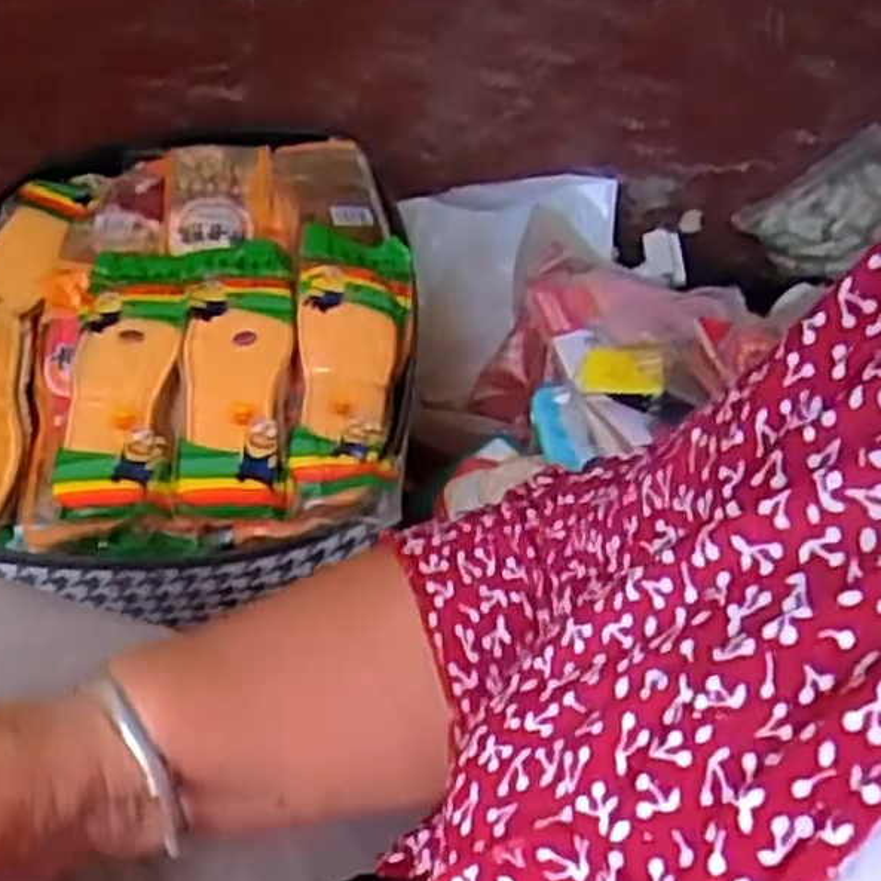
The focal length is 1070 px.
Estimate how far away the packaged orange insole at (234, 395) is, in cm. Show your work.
Opposite edges: (245, 242), (228, 515)
Physical size ≈ 18.5 cm
Apparent size = √((245 − 228)² + (515 − 242)²) = 274 px
Distance = focal length × physical size ÷ apparent size = 1070 × 18.5 ÷ 274 = 72.2 cm
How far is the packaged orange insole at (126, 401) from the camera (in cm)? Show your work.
Opposite edges: (149, 254), (101, 515)
Physical size ≈ 18.0 cm
Apparent size = √((149 − 101)² + (515 − 254)²) = 265 px
Distance = focal length × physical size ÷ apparent size = 1070 × 18.0 ÷ 265 = 72.7 cm
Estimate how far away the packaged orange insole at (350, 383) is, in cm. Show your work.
Opposite edges: (333, 224), (318, 507)
Physical size ≈ 19.7 cm
Apparent size = √((333 − 318)² + (507 − 224)²) = 283 px
Distance = focal length × physical size ÷ apparent size = 1070 × 19.7 ÷ 283 = 74.5 cm
